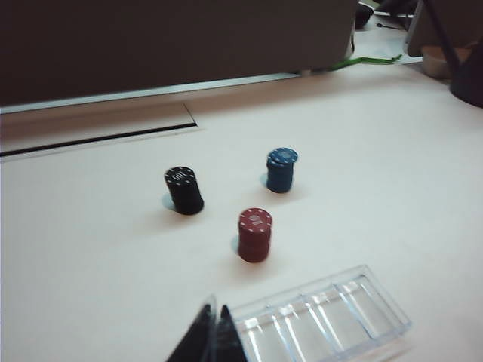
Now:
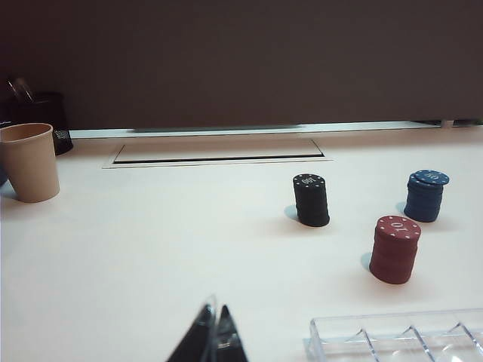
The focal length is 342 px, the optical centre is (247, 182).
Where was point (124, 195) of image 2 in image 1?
out of view
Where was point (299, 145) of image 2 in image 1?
[171, 112]
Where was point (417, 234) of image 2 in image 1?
[269, 225]
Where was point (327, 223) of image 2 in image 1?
[201, 208]
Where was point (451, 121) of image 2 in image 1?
[308, 71]
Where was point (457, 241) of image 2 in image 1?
[305, 208]
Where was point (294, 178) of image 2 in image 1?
[165, 174]
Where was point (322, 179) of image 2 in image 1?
[192, 172]
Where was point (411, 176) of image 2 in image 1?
[269, 155]
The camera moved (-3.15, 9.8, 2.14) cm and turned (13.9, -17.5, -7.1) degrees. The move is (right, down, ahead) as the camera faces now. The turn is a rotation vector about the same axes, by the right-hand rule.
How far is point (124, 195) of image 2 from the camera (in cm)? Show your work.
In image 1: out of view, so can't triangulate
Estimated depth ≈ 48.6 cm
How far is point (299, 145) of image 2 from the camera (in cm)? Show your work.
In image 1: (171, 112)
Lens distortion: small
With the camera's turn undone = (171, 112) rotated by (-13.9, 17.5, 7.1) degrees = (281, 195)
Shift in y = 195 - 145 = 50 px
Pixels from centre = 195 - 182 = 13 px
Depth = (focal length * move down - pixels from centre * move ahead) / shift = (342 * 9.8 - 13 * 2.14) / 50 = (3351.6 - 27.82) / 50 = 3323.78 / 50 = 66.5 cm
